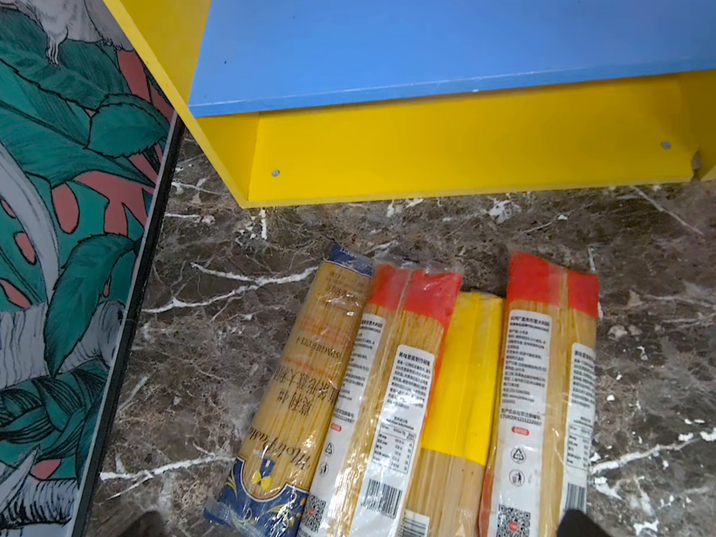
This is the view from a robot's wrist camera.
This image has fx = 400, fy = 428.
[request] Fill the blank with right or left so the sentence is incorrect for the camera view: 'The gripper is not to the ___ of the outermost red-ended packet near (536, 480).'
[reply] left
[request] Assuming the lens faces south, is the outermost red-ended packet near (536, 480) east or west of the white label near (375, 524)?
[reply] west
